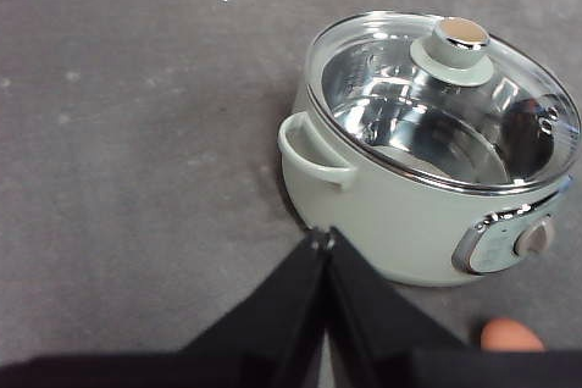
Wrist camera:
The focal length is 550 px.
To fit around the lid knob at column 452, row 53, the fingers should spread six centimetres.
Of the pair the pot at column 430, row 139 and the lid knob at column 452, row 53, the one farther out is the pot.
The egg at column 503, row 333 appears at a camera distance of forty-two centimetres.
